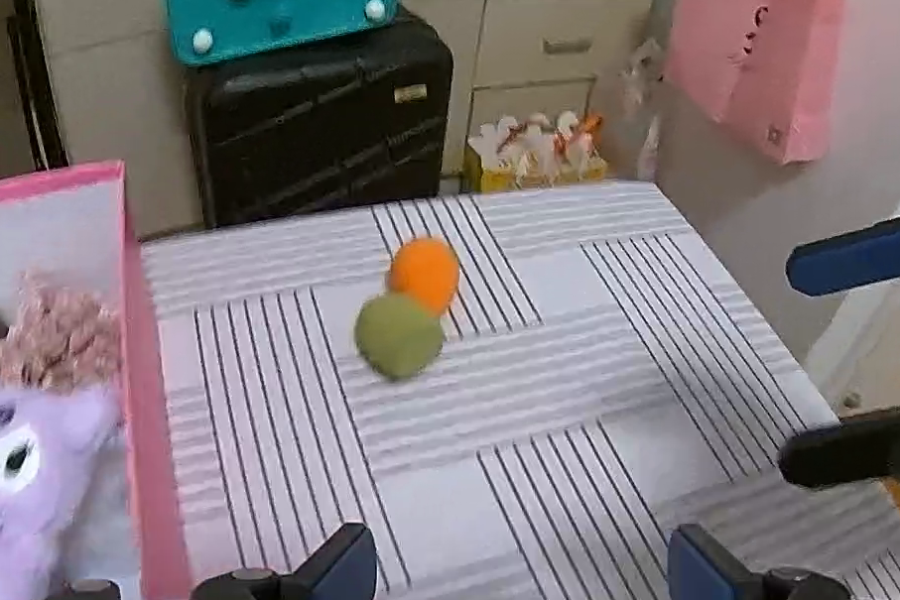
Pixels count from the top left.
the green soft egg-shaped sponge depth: 37.1 cm.
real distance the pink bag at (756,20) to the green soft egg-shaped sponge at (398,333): 82.5 cm.
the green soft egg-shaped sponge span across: 4.4 cm.
